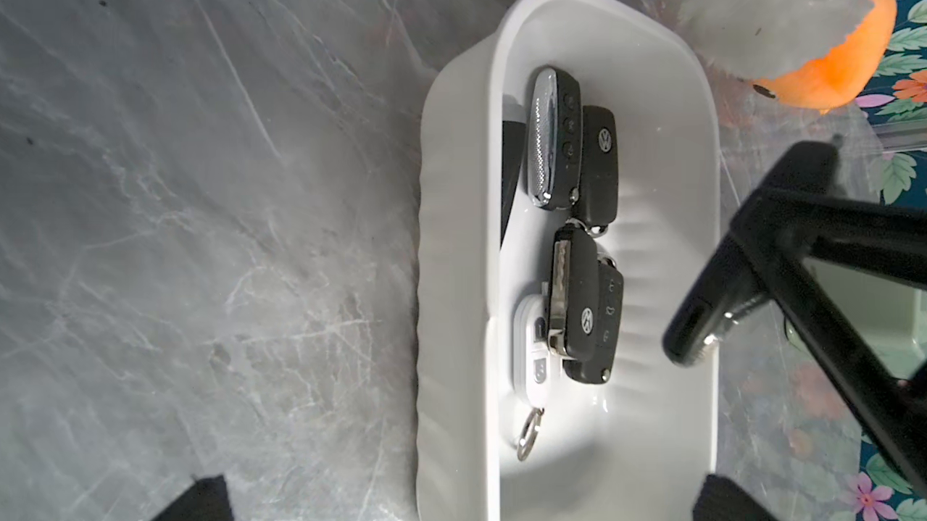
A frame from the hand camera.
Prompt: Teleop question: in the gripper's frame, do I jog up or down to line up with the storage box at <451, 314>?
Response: Down.

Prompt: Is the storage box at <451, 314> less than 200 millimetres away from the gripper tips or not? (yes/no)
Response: Yes.

